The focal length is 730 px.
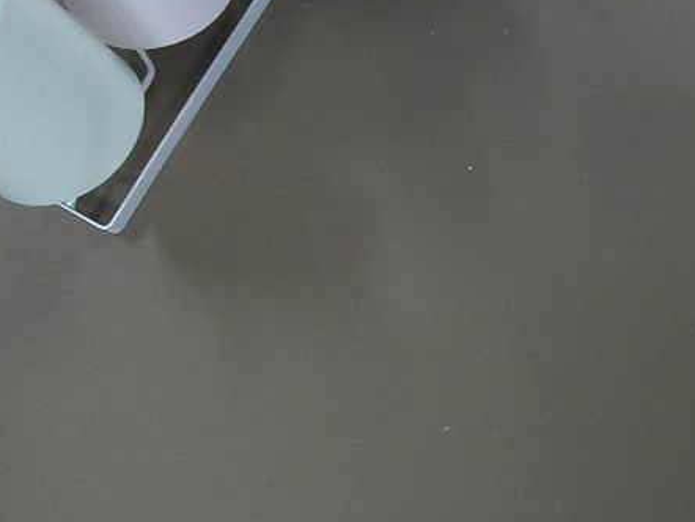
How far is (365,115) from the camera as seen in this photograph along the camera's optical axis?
38.7cm

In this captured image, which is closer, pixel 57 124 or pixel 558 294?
pixel 57 124

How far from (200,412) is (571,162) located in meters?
0.229

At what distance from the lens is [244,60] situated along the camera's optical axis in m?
0.396

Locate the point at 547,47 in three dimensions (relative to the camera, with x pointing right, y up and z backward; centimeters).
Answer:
(10.6, 11.3, -38.4)

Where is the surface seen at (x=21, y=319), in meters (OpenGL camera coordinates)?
(-0.168, -0.030, -0.387)

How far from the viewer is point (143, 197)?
1.282ft

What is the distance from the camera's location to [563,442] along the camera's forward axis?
35.6 centimetres

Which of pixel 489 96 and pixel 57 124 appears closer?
pixel 57 124

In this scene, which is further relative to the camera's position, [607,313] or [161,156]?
[161,156]

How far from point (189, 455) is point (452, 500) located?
0.133 m

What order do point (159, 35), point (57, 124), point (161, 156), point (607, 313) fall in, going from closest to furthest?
point (57, 124), point (159, 35), point (607, 313), point (161, 156)

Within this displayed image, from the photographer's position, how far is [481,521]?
0.355m

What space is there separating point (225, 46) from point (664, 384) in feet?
0.930

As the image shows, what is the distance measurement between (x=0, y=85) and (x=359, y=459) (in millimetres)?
229

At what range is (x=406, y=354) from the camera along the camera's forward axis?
36.8 centimetres

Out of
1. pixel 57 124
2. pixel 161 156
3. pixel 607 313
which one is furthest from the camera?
pixel 161 156

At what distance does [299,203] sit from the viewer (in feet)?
1.258

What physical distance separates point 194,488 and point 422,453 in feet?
0.377

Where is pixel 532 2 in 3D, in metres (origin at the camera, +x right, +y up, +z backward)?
(0.099, 0.139, -0.388)

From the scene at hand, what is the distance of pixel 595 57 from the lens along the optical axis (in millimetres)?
381

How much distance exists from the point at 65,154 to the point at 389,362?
178 mm

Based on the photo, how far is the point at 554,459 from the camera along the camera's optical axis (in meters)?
0.356
